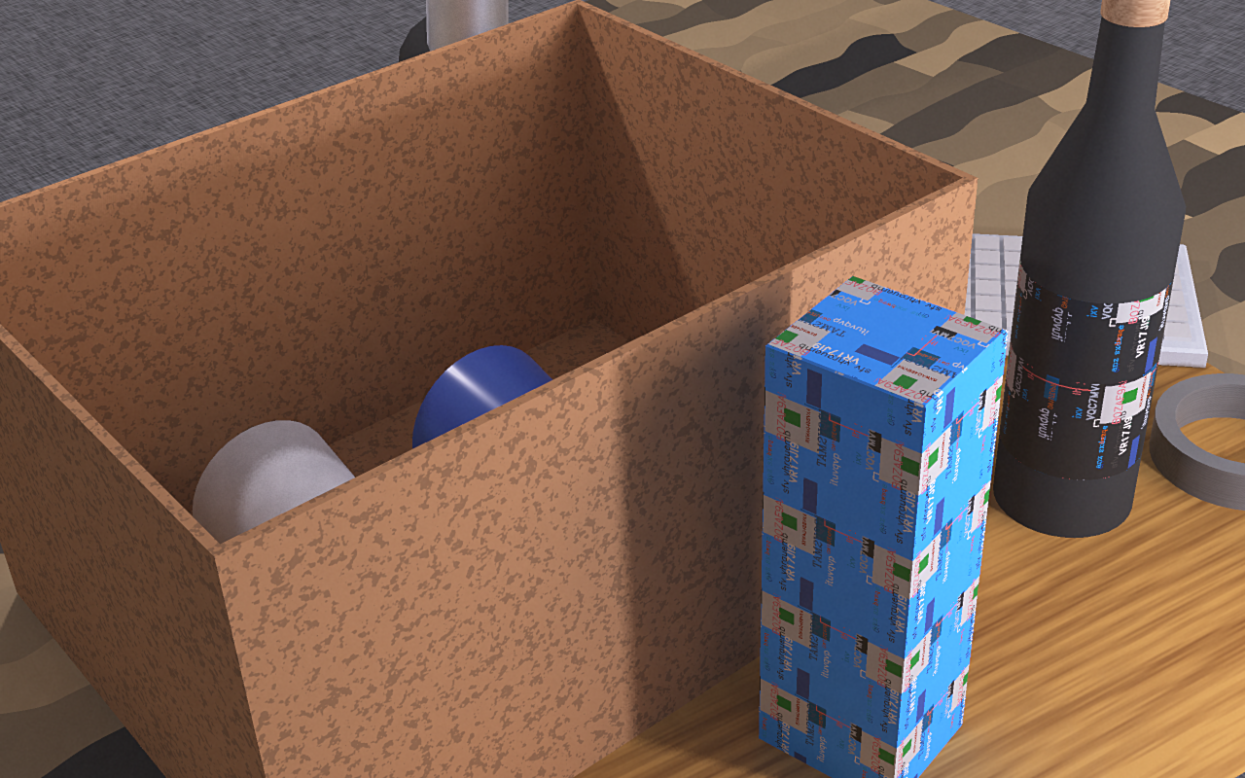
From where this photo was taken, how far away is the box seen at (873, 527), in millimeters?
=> 677
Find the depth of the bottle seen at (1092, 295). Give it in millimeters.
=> 819
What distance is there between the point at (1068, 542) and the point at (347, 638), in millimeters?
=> 434
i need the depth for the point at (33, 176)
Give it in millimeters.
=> 2953
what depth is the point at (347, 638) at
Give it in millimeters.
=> 643
